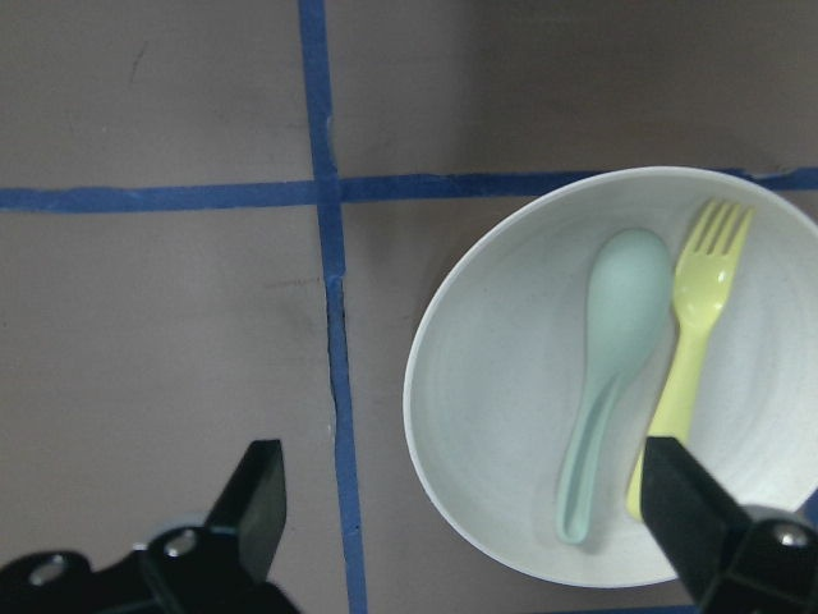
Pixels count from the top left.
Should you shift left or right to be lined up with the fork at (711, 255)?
right
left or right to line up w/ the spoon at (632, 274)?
right
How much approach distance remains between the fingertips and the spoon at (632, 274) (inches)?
4.2 inches
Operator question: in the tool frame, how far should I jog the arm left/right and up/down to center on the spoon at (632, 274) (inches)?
3.0 inches right / 1.2 inches up
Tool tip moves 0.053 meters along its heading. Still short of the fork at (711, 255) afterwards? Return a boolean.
true
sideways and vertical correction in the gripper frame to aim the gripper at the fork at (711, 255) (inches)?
4.2 inches right / 1.6 inches up
